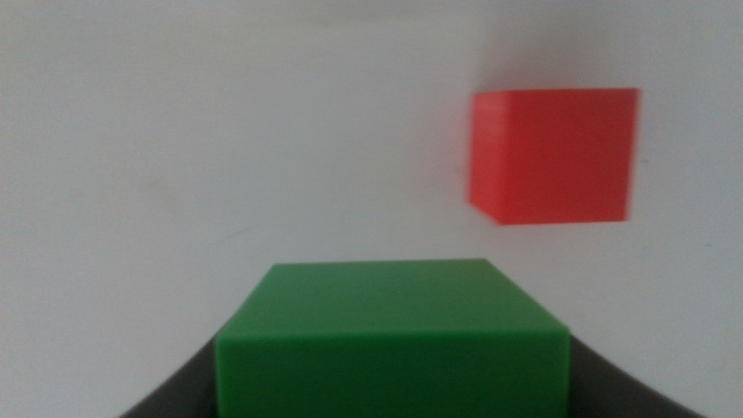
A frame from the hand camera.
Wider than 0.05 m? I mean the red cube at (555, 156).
Yes

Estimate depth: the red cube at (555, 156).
Approximately 0.182 m

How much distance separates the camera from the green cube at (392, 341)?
Approximately 0.093 m

